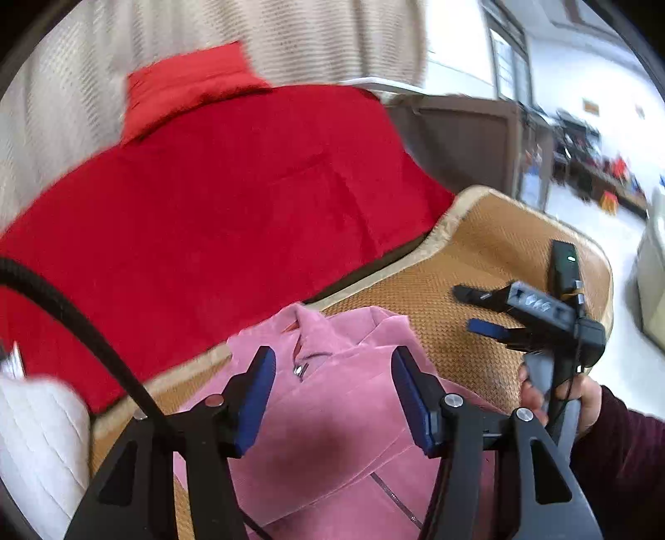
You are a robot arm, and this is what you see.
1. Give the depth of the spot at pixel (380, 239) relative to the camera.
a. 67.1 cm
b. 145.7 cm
a
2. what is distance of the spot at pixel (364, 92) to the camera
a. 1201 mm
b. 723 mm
b
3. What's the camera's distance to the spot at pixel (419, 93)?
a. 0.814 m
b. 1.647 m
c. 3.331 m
a
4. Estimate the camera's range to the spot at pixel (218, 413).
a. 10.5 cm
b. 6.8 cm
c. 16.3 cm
b
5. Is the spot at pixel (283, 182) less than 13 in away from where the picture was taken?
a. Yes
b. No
b
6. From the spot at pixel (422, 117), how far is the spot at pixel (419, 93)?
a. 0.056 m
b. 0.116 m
b
